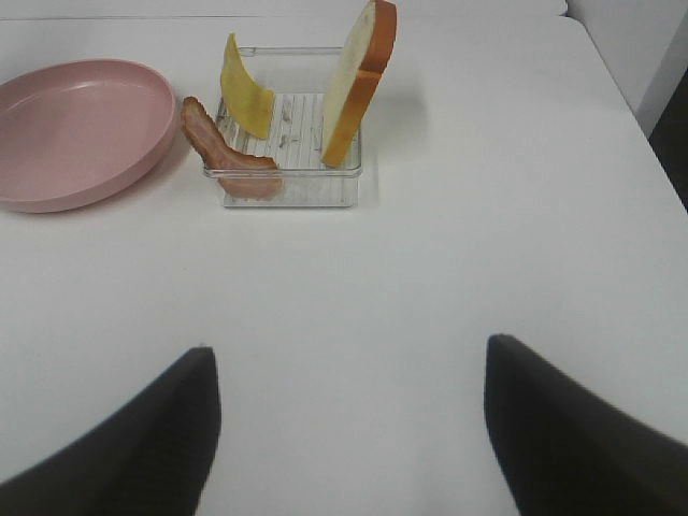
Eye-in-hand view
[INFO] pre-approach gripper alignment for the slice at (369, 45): Right 2.5 centimetres, up 6.3 centimetres
